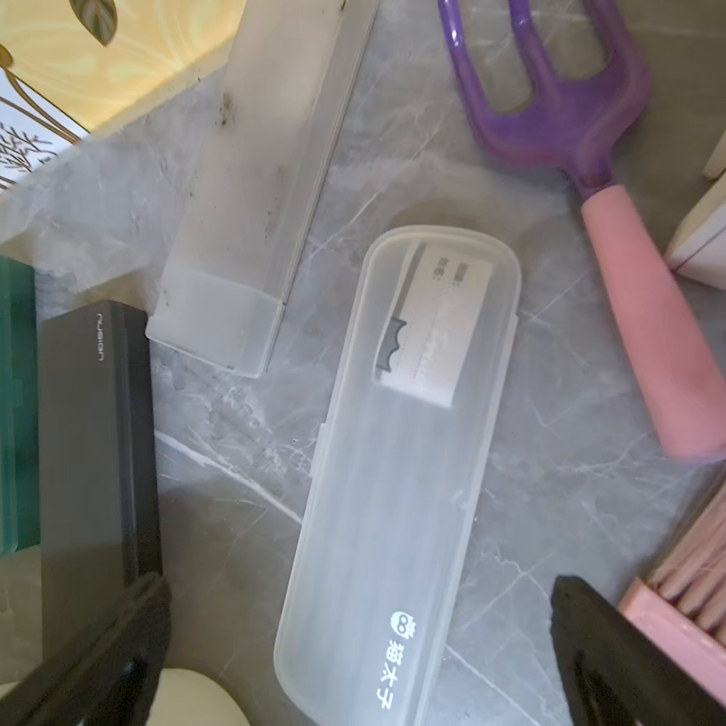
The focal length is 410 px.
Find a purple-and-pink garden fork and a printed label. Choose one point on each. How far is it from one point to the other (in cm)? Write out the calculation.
Purple-and-pink garden fork: at (577, 126), depth: about 17.9 cm
Printed label: at (440, 333), depth: about 19.9 cm
Difference in the image plane: about 10.0 cm
Depth difference = 19.9 - 17.9 = 2.0 cm
Total distance = sqrt(difference in the image plane^2 + depth difference^2) = sqrt(10.0^2 + 2.0^2) = 10.2 cm
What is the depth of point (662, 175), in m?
0.173
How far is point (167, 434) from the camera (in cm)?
25.2
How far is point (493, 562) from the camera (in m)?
0.181
